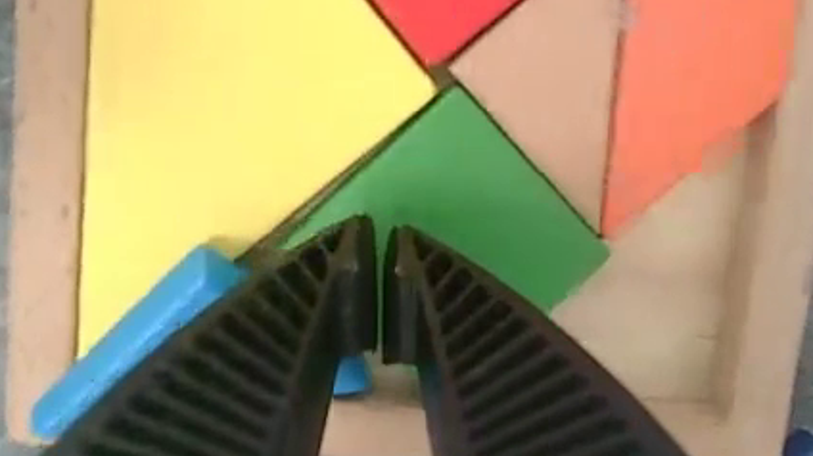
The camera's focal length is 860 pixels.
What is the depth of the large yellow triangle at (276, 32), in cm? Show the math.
Actual size ≈ 4.3 cm
Endpoints: (92, 24), (393, 38)
Size in the image = √((393 − 92)² + (38 − 24)²) = 301 px
Distance from the camera = focal length × actual size ÷ size in the image = 860 × 4.3 ÷ 301 = 12.3 cm
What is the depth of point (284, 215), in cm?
13.1
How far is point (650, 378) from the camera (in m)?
0.148
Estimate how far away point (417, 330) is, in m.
0.114
